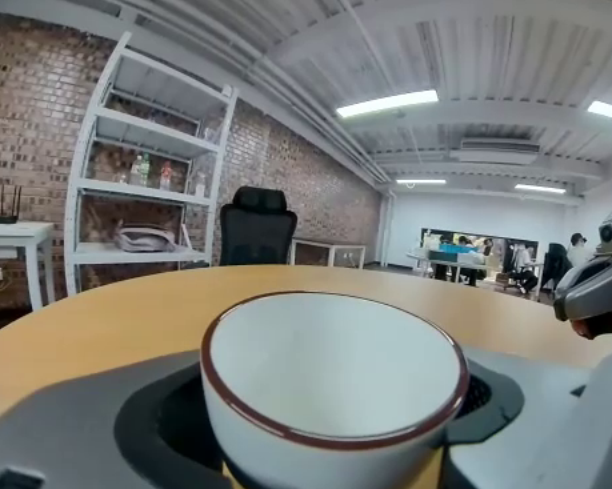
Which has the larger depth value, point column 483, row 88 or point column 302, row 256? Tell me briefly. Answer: Farther: point column 302, row 256
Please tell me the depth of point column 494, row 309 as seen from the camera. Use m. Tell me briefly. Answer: Close to 0.32 m.
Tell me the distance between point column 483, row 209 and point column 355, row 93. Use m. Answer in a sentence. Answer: It comes to 4.37 m.
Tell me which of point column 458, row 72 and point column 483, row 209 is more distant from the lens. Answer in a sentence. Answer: Point column 483, row 209 is further away.
